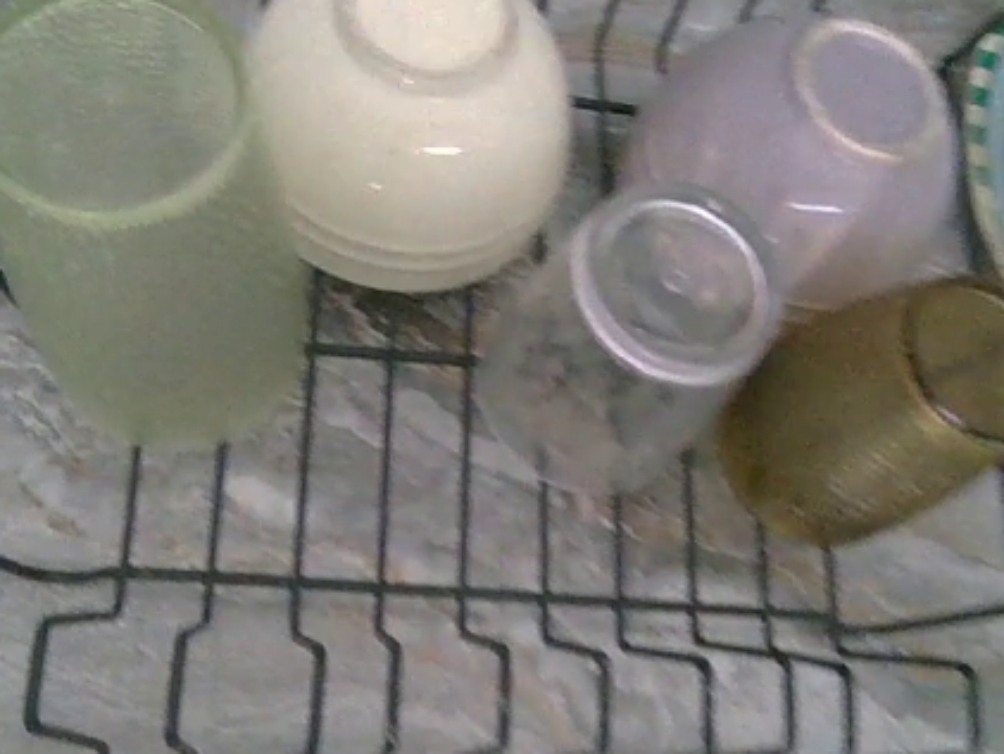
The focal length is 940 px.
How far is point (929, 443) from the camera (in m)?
0.248
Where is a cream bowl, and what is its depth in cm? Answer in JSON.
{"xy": [412, 110], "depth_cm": 26.1}
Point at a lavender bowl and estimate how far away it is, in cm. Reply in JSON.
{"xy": [793, 158], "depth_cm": 28.1}
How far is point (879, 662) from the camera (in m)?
0.333
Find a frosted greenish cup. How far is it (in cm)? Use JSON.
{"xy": [129, 205], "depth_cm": 18.2}
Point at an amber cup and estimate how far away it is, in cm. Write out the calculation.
Location: (890, 407)
Endpoints: (841, 310), (933, 506)
Apparent size = √((933 - 841)² + (506 - 310)²) = 217 px
Physical size ≈ 6.3 cm
Depth = focal length · physical size / apparent size = 940 · 6.3 / 217 = 27.3 cm
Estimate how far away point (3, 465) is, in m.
0.298
